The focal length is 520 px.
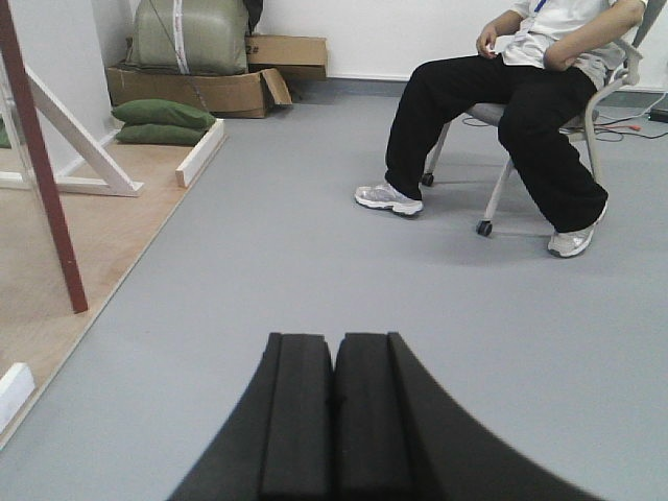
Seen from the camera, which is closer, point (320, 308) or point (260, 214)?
point (320, 308)

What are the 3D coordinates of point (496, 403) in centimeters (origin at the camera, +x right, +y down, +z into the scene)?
(38.9, 40.7, 125.1)

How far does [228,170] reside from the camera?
2.35 m

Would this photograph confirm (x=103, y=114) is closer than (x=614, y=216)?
No

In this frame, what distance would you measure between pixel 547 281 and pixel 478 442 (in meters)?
1.73

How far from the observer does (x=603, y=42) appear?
5.184 feet

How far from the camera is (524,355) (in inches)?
54.86

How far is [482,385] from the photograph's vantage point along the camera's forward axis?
50.99 inches

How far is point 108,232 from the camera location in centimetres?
184.2

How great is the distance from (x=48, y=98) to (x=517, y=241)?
5.799 feet

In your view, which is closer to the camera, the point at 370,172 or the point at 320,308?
the point at 320,308

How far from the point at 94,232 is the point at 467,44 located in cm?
242.9

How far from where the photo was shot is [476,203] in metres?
2.13

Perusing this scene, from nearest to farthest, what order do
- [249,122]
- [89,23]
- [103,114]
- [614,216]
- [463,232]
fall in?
[463,232]
[614,216]
[89,23]
[103,114]
[249,122]

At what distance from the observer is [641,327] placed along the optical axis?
4.947 feet

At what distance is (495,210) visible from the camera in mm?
1913

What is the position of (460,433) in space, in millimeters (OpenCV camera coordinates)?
(22, 35, 92)

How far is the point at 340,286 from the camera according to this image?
1.63 m

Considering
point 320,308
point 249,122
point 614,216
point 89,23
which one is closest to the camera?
point 320,308

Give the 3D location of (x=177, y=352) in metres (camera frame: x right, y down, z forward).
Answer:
(-0.406, 0.309, 1.360)

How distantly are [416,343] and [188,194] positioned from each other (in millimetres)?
1193

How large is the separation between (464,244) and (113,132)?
1833 millimetres

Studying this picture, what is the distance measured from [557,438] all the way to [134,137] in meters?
2.19
